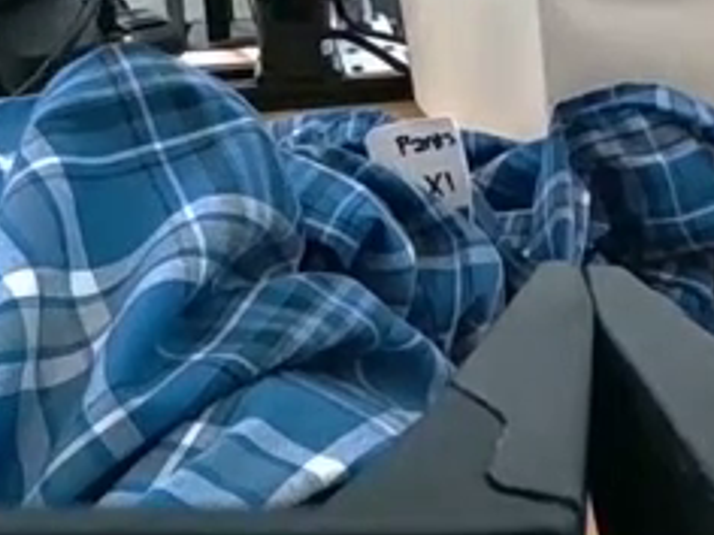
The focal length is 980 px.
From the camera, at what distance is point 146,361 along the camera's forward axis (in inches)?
8.23

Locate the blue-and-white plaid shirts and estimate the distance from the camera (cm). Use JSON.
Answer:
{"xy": [37, 340], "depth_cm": 20.7}

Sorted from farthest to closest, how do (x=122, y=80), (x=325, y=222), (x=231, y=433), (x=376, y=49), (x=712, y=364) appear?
(x=376, y=49)
(x=325, y=222)
(x=122, y=80)
(x=231, y=433)
(x=712, y=364)

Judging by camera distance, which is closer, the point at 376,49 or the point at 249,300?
the point at 249,300

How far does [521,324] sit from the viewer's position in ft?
0.29

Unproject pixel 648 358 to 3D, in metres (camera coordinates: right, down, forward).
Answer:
(0.024, 0.007, 0.080)

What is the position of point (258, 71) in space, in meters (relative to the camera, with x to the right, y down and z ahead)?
(-0.075, -0.154, 0.771)

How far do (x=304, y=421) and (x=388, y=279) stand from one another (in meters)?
0.13

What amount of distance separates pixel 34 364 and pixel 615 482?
0.15 meters

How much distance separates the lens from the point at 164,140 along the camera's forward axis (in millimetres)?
246

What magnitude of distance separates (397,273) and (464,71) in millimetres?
254

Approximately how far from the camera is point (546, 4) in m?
0.43

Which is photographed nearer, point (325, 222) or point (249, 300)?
point (249, 300)

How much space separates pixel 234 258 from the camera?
0.23 metres

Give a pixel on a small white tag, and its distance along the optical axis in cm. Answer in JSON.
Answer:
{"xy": [422, 170], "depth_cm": 34.2}

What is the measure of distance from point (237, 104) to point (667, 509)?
0.21m

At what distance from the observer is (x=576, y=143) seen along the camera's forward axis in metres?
0.41

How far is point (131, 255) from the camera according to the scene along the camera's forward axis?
22.6cm

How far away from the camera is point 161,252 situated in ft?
0.73
